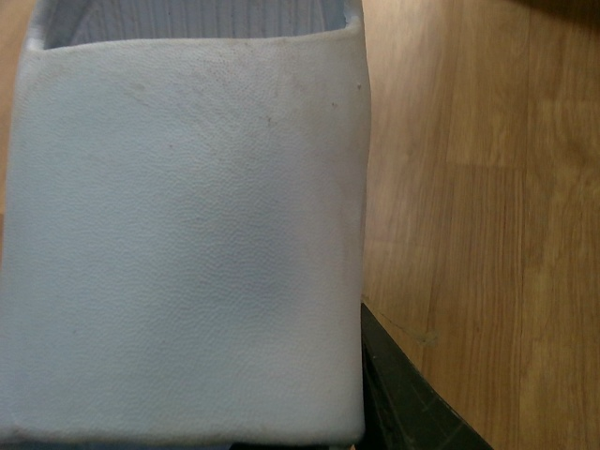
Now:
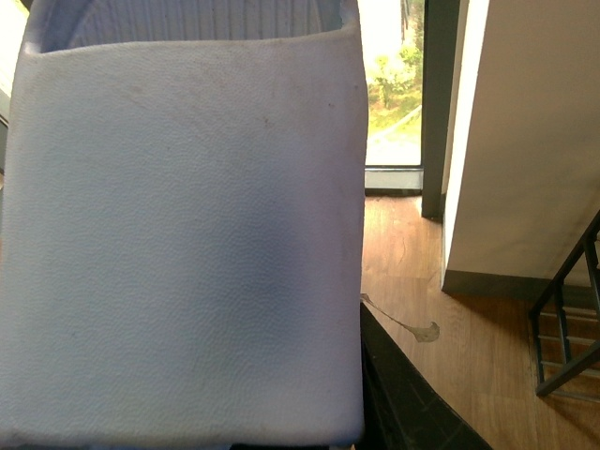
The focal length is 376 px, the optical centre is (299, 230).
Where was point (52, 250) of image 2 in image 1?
moved
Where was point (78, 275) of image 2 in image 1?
moved
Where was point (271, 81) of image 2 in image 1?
moved
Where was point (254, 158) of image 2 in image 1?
moved
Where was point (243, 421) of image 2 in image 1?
moved
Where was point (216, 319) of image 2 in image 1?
moved
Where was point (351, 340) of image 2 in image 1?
on the gripper
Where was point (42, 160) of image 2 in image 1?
moved
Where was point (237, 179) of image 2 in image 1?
moved
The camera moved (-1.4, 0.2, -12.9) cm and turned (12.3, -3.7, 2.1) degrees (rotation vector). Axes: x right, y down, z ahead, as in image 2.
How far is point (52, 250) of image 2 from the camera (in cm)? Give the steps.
In image 1: it moved, so can't triangulate
Depth ≈ 6.5 cm
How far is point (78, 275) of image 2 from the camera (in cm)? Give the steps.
In image 1: it moved, so can't triangulate
Depth ≈ 6.5 cm
